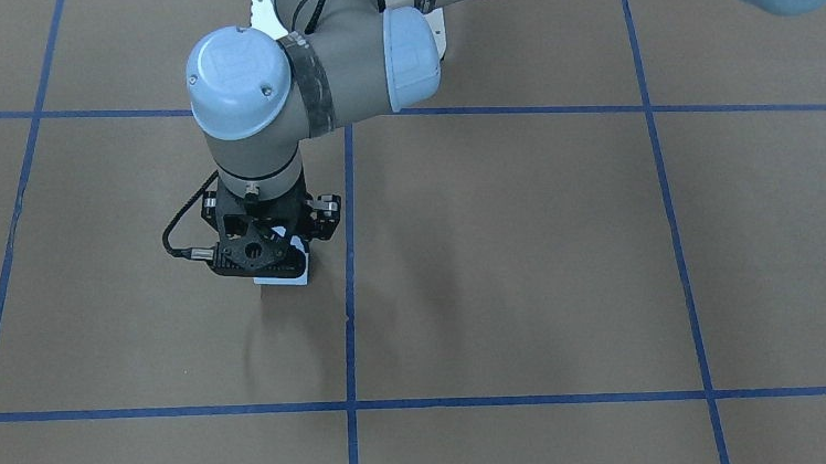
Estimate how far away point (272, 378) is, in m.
0.844
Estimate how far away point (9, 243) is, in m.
0.894
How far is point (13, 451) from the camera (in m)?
0.797
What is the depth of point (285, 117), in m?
0.578
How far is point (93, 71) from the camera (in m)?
1.005
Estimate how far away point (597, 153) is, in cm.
99.1
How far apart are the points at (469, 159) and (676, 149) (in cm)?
27.7
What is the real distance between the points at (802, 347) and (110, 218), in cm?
83.1
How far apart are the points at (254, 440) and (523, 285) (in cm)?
35.6
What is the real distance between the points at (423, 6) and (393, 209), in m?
0.284
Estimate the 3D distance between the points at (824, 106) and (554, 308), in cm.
50.3
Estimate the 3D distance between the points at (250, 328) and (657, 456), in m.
0.471
